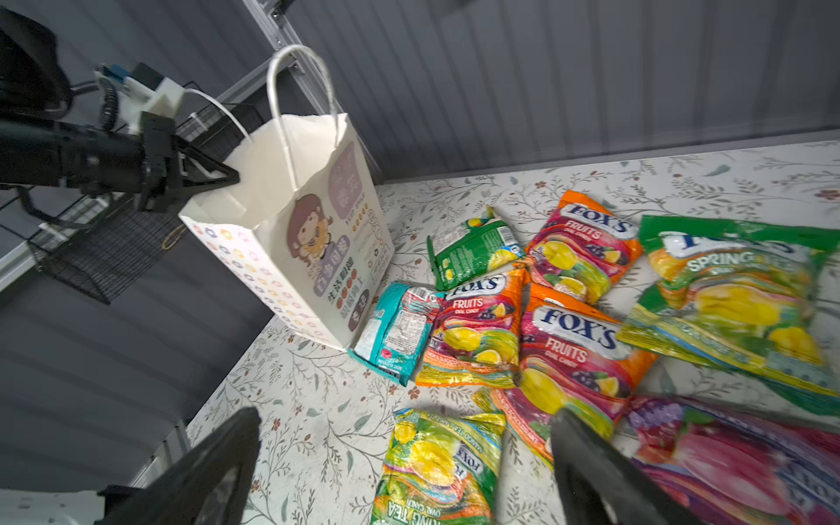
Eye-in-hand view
In terms of depth, which comes first from the camera: the green packet @ x=477, y=246 or the mango packet @ x=584, y=248? the mango packet
Between the green packet @ x=477, y=246 and the mango packet @ x=584, y=248, how far is it? Answer in centimeters. 14.6 centimetres
Any idea how wide the mango packet @ x=584, y=248 is? Answer in centimeters. 11.0 centimetres
